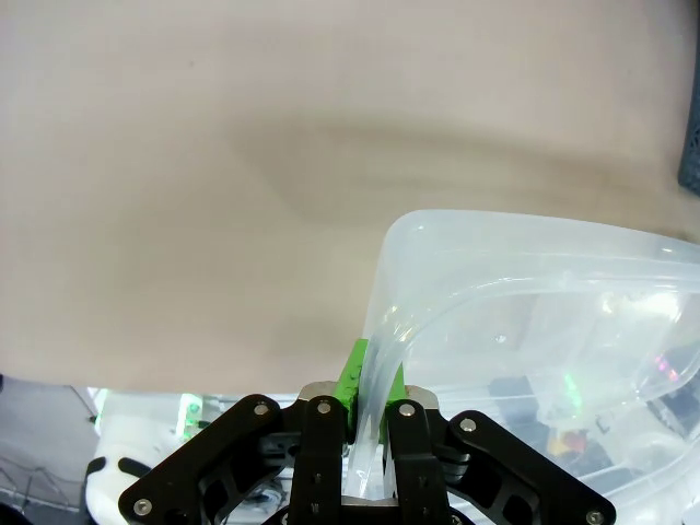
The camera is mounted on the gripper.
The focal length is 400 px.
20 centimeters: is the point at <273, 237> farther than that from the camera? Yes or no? yes
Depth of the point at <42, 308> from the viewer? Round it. The point at <42, 308> sits about 33 centimeters away.
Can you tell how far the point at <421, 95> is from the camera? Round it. It's 29 centimeters away.
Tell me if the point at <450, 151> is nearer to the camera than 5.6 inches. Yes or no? no
